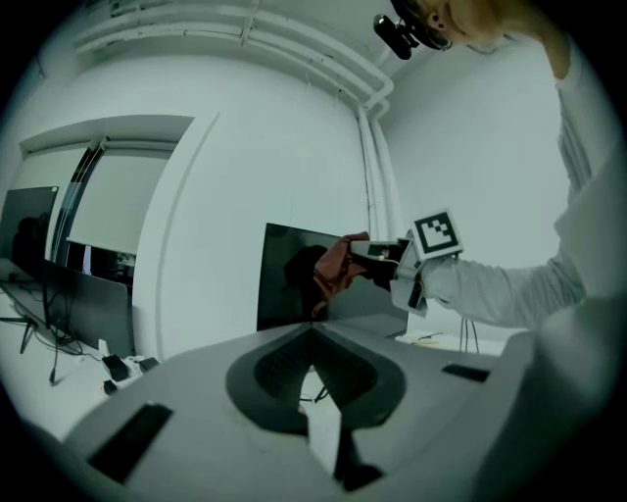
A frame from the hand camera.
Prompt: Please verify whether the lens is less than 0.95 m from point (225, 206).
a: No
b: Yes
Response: b

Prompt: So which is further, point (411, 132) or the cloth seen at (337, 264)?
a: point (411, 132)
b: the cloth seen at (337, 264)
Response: a

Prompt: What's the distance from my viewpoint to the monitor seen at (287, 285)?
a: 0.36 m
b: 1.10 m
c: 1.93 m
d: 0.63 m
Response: a

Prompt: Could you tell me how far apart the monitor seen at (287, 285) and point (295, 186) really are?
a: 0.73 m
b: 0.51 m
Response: b

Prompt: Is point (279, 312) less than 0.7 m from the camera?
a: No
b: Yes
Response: b

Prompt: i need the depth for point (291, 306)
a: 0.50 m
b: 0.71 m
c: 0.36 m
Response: c

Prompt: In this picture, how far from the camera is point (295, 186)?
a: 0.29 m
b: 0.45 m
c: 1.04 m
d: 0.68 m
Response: d

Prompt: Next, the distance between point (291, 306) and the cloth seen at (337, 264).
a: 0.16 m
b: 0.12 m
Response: a

